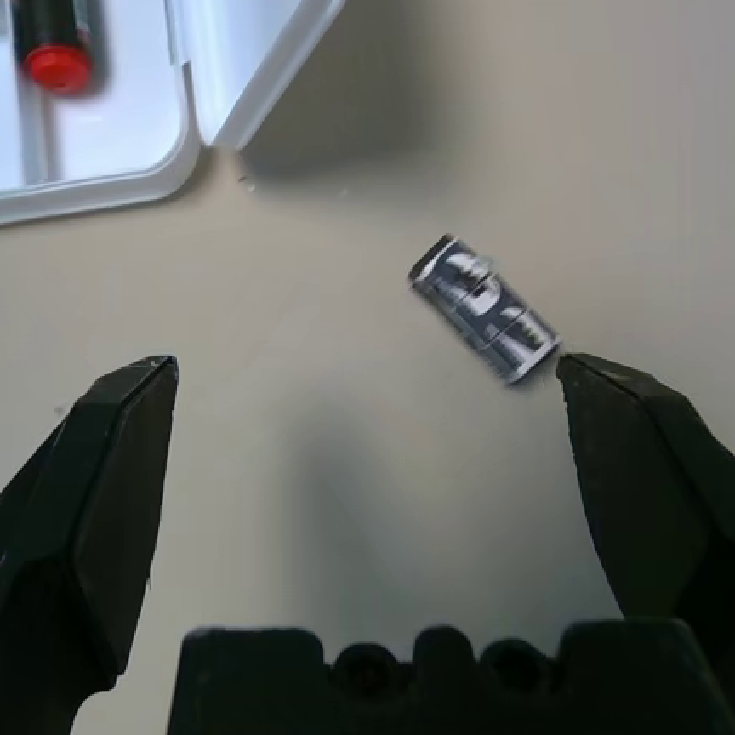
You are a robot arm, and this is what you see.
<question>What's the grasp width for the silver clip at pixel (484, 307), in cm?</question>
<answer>~1.9 centimetres</answer>
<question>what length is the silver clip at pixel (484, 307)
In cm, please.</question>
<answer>~4.3 centimetres</answer>
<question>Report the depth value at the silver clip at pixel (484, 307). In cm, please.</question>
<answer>~18.1 centimetres</answer>
